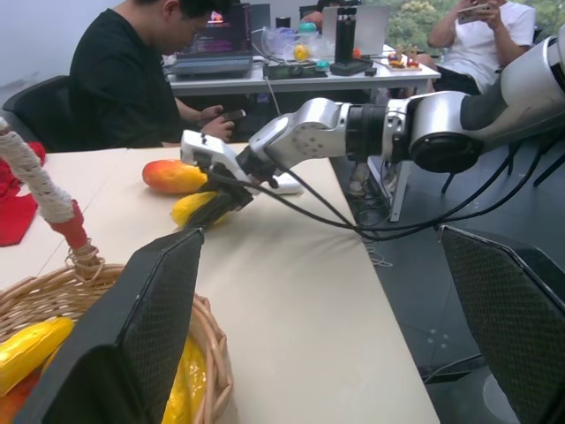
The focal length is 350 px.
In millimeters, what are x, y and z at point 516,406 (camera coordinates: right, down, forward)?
(48, 39, 71)

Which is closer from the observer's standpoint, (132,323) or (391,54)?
(132,323)

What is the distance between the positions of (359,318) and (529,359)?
1.034ft

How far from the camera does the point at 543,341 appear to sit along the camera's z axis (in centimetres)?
6.3

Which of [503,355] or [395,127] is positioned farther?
[395,127]

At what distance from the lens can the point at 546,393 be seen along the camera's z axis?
63mm

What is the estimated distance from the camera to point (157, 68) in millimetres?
1001

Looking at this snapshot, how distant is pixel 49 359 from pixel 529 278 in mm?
330

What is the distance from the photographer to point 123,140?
2.944 ft

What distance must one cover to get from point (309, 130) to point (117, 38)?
755mm

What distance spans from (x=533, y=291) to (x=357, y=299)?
0.336 meters

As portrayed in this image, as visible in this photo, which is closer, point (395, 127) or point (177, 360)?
point (177, 360)

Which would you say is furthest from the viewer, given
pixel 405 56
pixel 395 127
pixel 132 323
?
pixel 405 56

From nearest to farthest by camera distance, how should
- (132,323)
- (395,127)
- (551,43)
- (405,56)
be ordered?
1. (132,323)
2. (551,43)
3. (395,127)
4. (405,56)

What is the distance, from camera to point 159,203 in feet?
1.849

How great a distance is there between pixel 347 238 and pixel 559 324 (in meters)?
0.419

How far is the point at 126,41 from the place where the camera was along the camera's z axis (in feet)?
2.944

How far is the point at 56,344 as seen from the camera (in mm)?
283

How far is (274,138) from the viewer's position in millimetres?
427

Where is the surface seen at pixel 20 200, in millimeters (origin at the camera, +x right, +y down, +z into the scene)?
(-438, -23, 585)

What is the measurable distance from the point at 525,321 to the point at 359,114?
0.349 m

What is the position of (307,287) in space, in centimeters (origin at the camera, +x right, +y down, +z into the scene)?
(3.1, 8.5, 40.5)

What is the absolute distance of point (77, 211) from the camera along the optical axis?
267 mm
